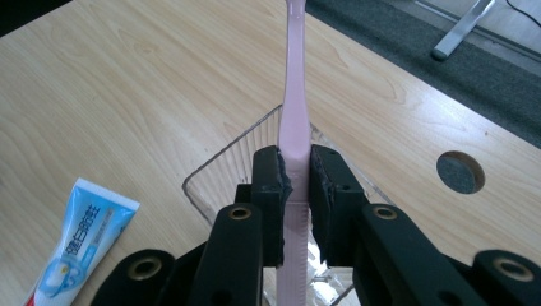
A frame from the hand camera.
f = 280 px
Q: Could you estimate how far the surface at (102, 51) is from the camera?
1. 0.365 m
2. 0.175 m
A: 1
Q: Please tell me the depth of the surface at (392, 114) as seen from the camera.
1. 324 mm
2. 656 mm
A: 1
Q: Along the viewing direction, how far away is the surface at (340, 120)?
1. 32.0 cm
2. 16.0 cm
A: 1
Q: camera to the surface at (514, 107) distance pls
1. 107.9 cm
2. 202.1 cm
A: 1
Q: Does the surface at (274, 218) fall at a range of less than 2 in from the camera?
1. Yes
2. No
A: 2
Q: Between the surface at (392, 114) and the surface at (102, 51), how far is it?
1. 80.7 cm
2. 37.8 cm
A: 2
